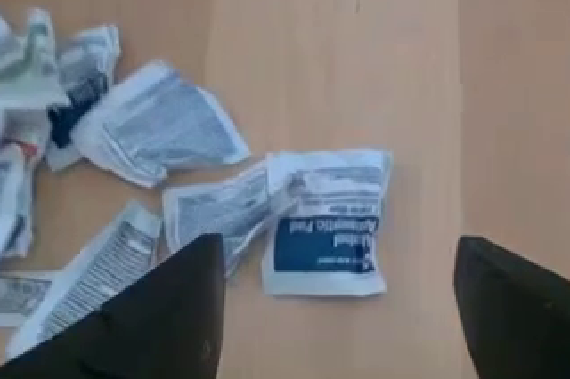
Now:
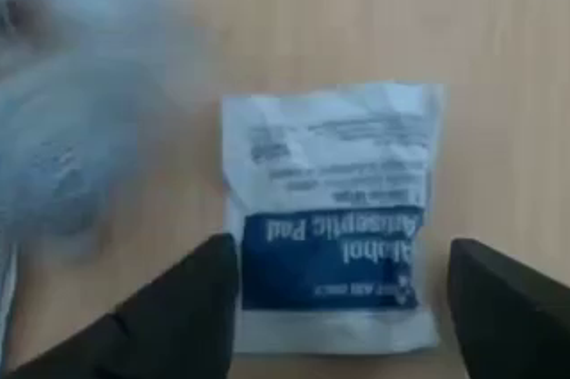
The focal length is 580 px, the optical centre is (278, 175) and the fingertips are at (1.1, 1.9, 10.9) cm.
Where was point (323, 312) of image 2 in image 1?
[321, 273]
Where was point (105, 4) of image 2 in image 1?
[176, 100]
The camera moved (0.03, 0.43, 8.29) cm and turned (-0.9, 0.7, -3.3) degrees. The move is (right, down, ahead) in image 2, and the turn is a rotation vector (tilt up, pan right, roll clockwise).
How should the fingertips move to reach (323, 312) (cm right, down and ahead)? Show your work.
Match in image 1: (321, 273)
Lens distortion: small
Without the rotation = (321, 273) rotated by (0.9, -0.7, 3.3) degrees = (308, 266)
Shift in y = 266 − 312 = -46 px
Pixels from centre = 266 − 175 = 91 px
Depth = (focal length × move down − pixels from centre × move ahead) ÷ shift = (580 × 0.43 − 91 × 8.29) ÷ (-46) = (249.4 − 754.39) ÷ (-46) = -504.99 ÷ (-46) = 11.0 cm
Right of the camera = (x − centre x) × depth ÷ focal length = (323 − 278) × 11.0 ÷ 580 = 0.9 cm
Down from the camera = (y − centre y) × depth ÷ focal length = (312 − 175) × 11.0 ÷ 580 = 2.6 cm
From the fingertips = (right, down, depth) − fingertips = (0.9, 2.6, 11.0) − (1.1, 1.9, 10.9) = (-0.2, 0.7, 0.1) cm
Between the fingers? yes
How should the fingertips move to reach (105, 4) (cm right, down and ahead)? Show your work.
Match in image 1: (176, 100)
Lens distortion: small
Without the rotation = (176, 100) rotated by (0.9, -0.7, 3.3) degrees = (173, 85)
Shift in y = 85 − 4 = 81 px
Pixels from centre = 85 − 175 = -90 px
Depth = (focal length × move down − pixels from centre × move ahead) ÷ shift = (580 × 0.43 − (-90) × 8.29) ÷ 81 = (249.4 − (-746.1)) ÷ 81 = 995.5 ÷ 81 = 12.3 cm
Right of the camera = (x − centre x) × depth ÷ focal length = (105 − 278) × 12.3 ÷ 580 = -3.7 cm
Down from the camera = (y − centre y) × depth ÷ focal length = (4 − 175) × 12.3 ÷ 580 = -3.6 cm
From the fingertips = (right, down, depth) − fingertips = (-3.7, -3.6, 12.3) − (1.1, 1.9, 10.9) = (-4.8, -5.5, 1.4) cm
Between the fingers? no
